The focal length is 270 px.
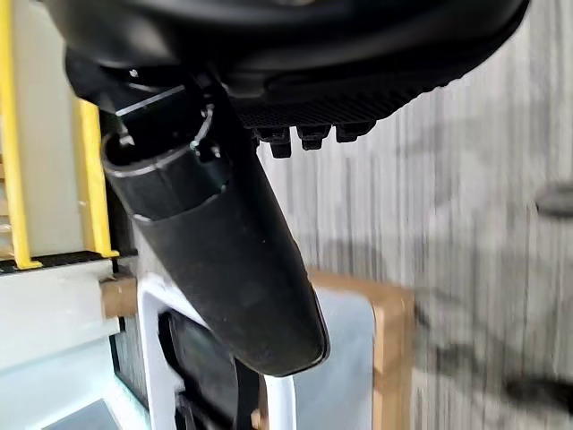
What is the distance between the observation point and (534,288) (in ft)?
1.637

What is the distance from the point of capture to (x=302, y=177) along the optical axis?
2.929 ft

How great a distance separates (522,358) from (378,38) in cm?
70.5

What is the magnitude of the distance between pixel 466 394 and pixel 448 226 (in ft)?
1.206

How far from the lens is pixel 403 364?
0.592 meters

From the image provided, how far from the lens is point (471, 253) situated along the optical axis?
56.8 cm

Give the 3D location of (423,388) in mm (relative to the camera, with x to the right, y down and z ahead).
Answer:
(328, 396, 644)

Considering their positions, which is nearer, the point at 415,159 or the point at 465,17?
the point at 465,17

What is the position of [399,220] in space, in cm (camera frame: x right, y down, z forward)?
(28.1, -0.3, 67.0)

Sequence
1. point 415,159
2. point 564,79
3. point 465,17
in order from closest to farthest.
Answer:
point 465,17, point 564,79, point 415,159

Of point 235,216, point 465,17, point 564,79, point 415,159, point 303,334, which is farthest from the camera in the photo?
point 415,159

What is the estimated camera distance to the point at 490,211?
0.542m

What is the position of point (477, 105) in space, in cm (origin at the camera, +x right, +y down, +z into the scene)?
(38.6, -23.5, 54.8)

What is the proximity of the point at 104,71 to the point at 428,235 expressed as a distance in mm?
679

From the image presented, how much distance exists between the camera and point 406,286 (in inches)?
26.24

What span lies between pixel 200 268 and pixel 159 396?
0.709 m

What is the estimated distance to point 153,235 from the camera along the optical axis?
7.3cm

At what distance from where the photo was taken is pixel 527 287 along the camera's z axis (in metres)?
0.505

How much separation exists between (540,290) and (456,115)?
0.376 metres

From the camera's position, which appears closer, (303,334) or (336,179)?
(303,334)

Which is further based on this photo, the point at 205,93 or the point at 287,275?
the point at 287,275

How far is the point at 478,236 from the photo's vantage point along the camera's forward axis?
21.95 inches

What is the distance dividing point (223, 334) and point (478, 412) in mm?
741
